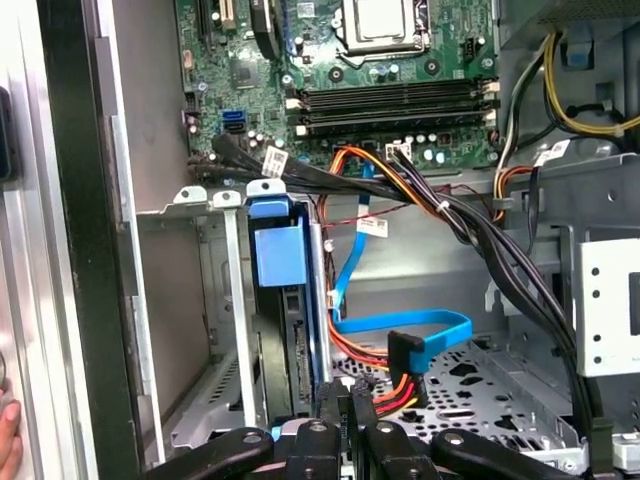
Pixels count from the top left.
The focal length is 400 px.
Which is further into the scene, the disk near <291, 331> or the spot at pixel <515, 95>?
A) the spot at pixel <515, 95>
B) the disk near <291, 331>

A

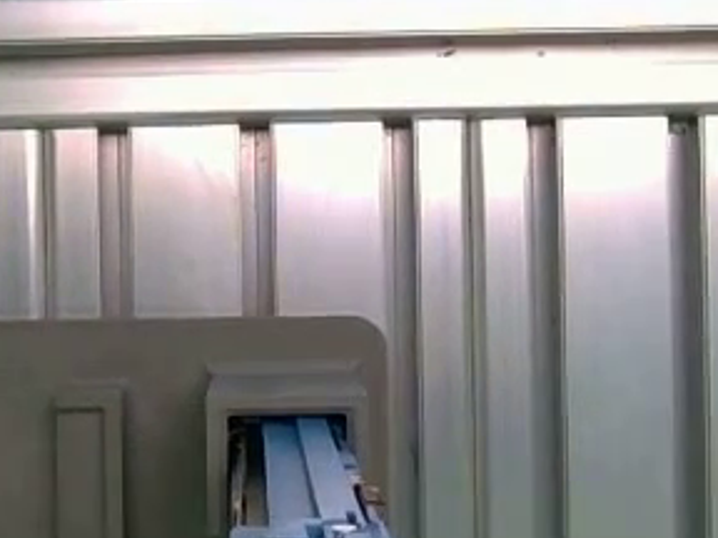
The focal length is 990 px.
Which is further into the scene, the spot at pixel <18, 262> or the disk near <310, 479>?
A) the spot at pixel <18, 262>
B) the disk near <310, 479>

A

